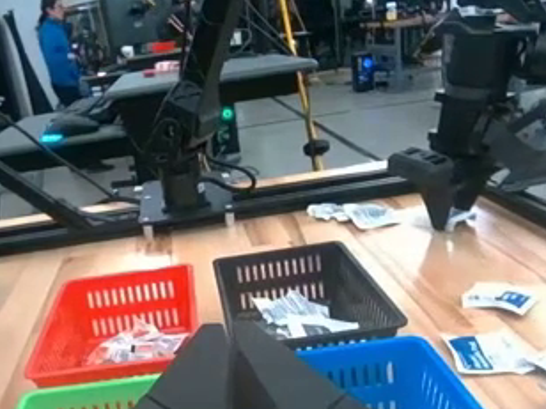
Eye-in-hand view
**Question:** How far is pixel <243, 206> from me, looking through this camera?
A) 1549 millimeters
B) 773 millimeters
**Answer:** B

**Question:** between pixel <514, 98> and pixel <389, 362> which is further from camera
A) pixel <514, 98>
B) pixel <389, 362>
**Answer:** A

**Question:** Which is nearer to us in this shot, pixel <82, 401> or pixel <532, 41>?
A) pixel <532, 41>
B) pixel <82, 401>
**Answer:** B

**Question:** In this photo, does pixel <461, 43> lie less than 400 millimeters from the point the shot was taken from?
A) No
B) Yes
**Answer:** A

